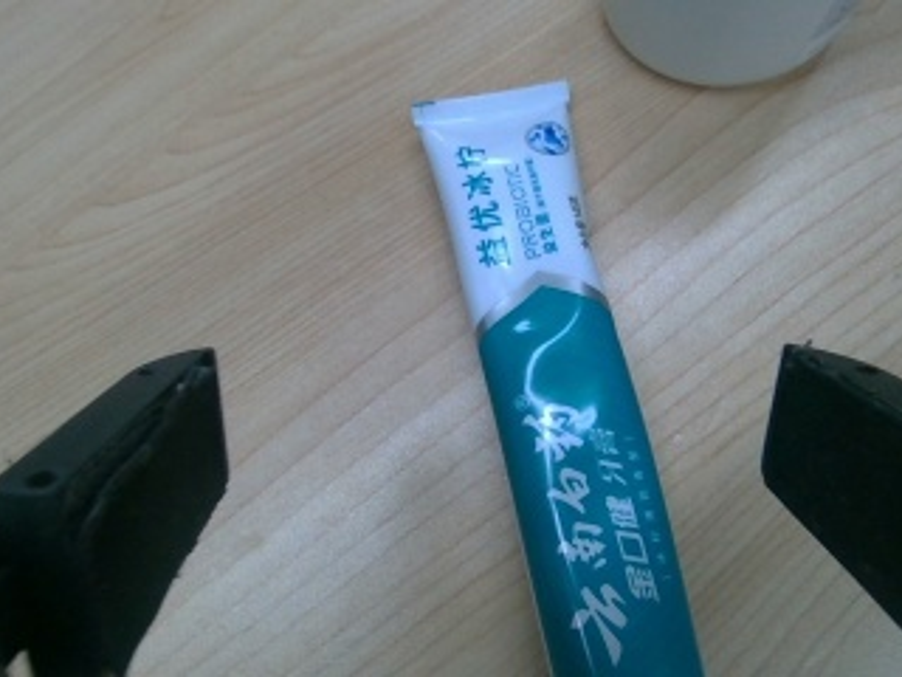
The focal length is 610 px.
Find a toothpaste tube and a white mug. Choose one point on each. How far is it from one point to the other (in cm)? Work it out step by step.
Toothpaste tube: pixel (604, 574), depth ≈ 13.0 cm
White mug: pixel (720, 43), depth ≈ 15.9 cm
Offset in the image plane ≈ 13.3 cm
Depth offset = 15.9 − 13.0 = 2.9 cm
Distance = √(offset in the image plane² + depth offset²) = √(13.3² + 2.9²) = 13.6 cm
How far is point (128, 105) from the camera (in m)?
0.213
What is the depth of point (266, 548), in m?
0.165
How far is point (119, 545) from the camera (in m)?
0.065
